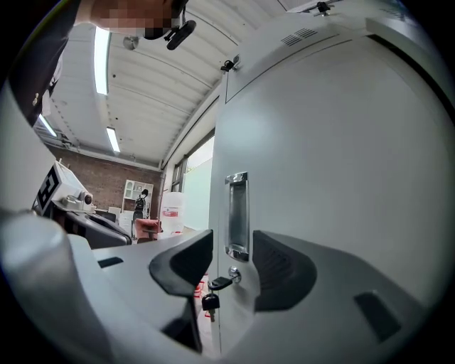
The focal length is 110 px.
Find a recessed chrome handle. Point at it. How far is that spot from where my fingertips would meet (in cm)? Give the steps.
Where the fingertips would meet: at (222, 230), depth ≈ 10.7 cm
Recessed chrome handle: at (237, 213), depth ≈ 13.0 cm
Forward = object depth − fingertip depth = 13.0 − 10.7 = 2.3 cm
Right of the fingertips ≈ 1.7 cm
Down from the fingertips ≈ -1.1 cm
Straight-line distance = √(forward² + right² + down²) = √(2.3² + 1.7² + (-1.1)²) = 3.1 cm
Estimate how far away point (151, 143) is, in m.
2.642
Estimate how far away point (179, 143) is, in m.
2.470
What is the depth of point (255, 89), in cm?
14.5
